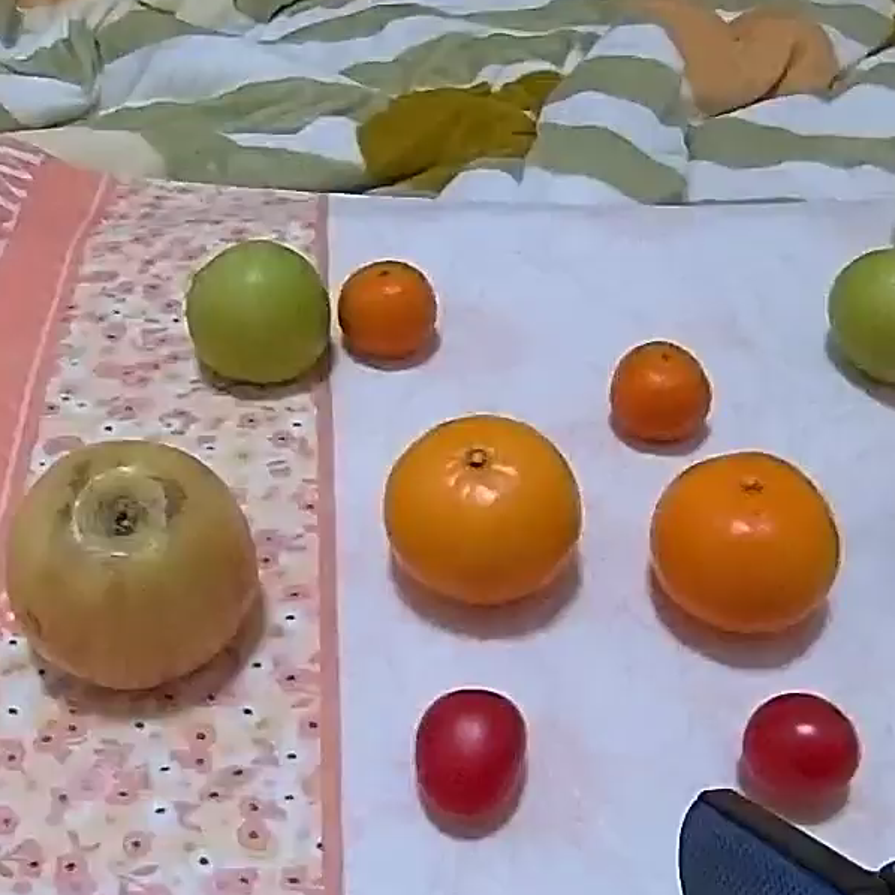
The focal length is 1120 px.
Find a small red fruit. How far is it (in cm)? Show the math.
Pixel: (473, 740)
Edge pixels: (469, 689), (469, 828)
Apparent span = 828 - 689 = 139 px
Actual span ~ 3.7 cm
Depth = focal length * actual span / apparent span = 1120 * 3.7 / 139 = 29.8 cm
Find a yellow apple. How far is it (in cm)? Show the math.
Pixel: (133, 578)
Edge pixels: (84, 447), (173, 678)
Apparent span = sqrt((173 - 84)**2 + (678 - 447)**2) = 248 px
Actual span ~ 6.9 cm
Depth = focal length * actual span / apparent span = 1120 * 6.9 / 248 = 31.2 cm
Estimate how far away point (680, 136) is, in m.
0.867
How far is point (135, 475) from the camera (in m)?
0.304
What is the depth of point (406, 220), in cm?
48.5
